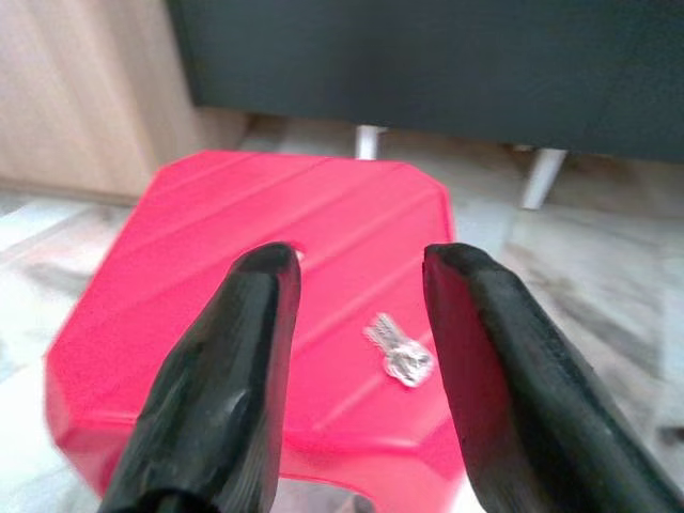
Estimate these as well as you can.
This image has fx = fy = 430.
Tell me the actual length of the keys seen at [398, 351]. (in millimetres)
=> Approximately 42 mm.
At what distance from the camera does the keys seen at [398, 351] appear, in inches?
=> Estimated at 9.2 in.
